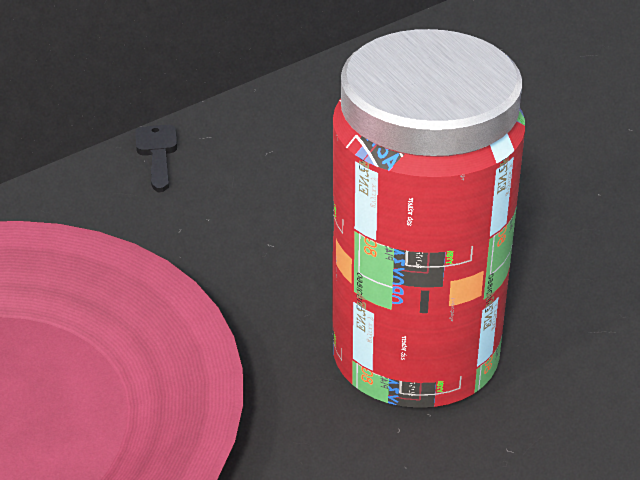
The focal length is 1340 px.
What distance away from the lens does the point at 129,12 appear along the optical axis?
3.615 feet

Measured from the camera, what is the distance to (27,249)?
59.9 cm

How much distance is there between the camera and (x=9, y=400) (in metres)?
0.543

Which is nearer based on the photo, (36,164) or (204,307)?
(204,307)

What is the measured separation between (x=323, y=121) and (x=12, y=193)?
0.538 feet

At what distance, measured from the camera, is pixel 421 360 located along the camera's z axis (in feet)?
1.705

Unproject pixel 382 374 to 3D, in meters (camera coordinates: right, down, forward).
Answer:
(0.025, 0.053, 0.530)

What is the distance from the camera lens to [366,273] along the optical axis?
50.2 cm

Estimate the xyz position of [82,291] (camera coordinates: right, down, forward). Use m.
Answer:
(-0.103, 0.022, 0.584)

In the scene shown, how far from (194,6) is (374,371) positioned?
67.2cm

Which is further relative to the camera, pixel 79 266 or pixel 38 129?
pixel 38 129

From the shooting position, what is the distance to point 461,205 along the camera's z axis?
473 mm

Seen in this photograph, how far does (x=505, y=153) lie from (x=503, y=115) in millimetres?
16

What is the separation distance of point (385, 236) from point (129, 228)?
188 millimetres

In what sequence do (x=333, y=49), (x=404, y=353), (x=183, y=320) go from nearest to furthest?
(x=404, y=353) < (x=183, y=320) < (x=333, y=49)

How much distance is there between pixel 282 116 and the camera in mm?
706

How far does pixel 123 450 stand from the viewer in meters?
0.521

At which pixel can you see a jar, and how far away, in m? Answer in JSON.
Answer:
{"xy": [424, 214], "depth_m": 0.474}
